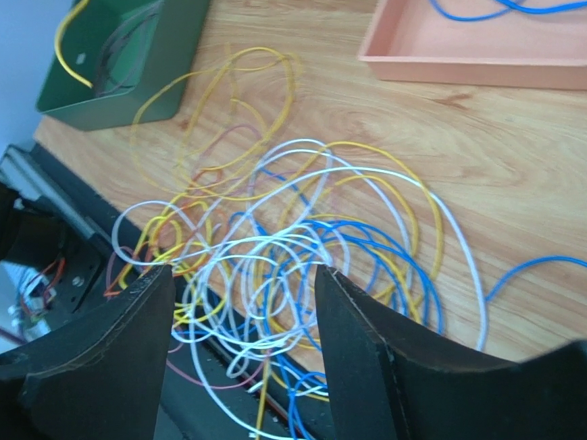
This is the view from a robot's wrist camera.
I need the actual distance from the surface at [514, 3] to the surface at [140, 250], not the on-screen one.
About 360 mm.
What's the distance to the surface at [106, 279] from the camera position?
About 433 mm.
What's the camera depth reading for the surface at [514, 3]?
Close to 292 mm.
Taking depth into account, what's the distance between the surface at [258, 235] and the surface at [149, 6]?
~393 mm
